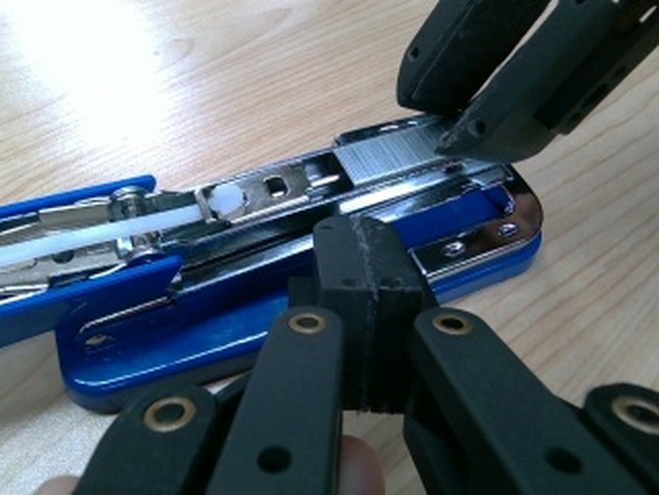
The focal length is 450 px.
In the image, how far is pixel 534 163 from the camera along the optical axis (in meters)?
0.165

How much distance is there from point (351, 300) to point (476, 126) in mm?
49

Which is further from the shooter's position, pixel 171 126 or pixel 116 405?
pixel 171 126

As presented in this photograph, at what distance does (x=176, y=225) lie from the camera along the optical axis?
0.307 feet

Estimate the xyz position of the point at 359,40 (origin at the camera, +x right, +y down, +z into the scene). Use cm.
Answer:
(1.3, -9.1, 19.7)

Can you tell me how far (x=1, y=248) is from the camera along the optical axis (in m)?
0.083

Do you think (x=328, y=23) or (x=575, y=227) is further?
(x=328, y=23)

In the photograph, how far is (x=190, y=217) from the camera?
0.095 m

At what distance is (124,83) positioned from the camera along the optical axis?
16.3 centimetres

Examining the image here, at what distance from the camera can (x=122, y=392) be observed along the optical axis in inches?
3.70

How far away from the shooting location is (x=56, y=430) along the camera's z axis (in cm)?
9.6

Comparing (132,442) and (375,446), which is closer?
(132,442)

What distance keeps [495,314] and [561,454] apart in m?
0.082

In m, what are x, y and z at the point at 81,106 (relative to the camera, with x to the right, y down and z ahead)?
(-0.088, -0.050, 0.153)

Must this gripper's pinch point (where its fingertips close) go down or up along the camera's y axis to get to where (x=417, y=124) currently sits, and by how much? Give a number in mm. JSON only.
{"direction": "up", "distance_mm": 40}

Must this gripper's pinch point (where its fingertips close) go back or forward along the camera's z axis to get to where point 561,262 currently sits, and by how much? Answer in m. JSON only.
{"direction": "forward", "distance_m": 0.027}

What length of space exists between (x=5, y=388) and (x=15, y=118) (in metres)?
0.096

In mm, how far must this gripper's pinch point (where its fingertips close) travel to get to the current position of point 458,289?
32

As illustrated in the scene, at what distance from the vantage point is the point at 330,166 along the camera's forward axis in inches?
4.27

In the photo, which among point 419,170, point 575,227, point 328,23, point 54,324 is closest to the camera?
point 54,324

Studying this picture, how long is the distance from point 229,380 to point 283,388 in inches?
2.02

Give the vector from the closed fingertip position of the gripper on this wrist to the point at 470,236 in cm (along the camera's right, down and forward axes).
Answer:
(3.4, -1.1, 0.7)

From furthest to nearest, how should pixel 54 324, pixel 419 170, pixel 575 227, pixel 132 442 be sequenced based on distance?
pixel 575 227
pixel 419 170
pixel 54 324
pixel 132 442

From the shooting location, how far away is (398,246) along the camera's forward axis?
85mm

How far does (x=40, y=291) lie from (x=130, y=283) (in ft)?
0.052

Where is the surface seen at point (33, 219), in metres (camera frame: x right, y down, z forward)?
(-0.060, -0.006, 0.088)

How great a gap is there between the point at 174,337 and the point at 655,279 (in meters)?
0.142
